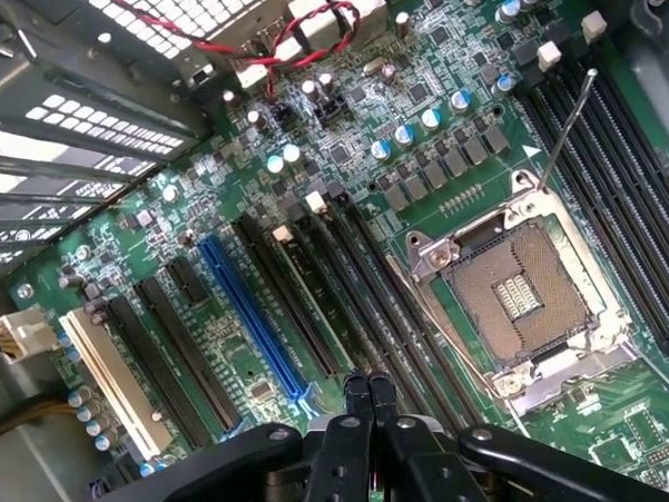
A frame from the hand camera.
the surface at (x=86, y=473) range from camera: 227 mm.
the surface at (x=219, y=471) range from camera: 85 mm.
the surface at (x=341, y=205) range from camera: 200 mm.
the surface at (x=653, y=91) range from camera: 192 mm.
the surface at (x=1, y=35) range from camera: 109 mm.
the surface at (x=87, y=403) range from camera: 234 mm.
